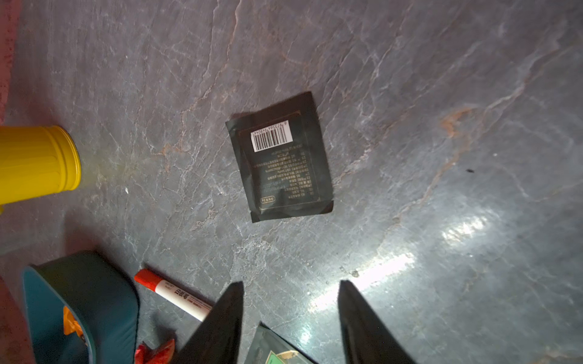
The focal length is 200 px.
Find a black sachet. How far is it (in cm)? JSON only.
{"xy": [279, 157], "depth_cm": 17.2}
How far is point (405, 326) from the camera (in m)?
0.162
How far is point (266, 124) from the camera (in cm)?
17.1
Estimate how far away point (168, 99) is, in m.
0.210
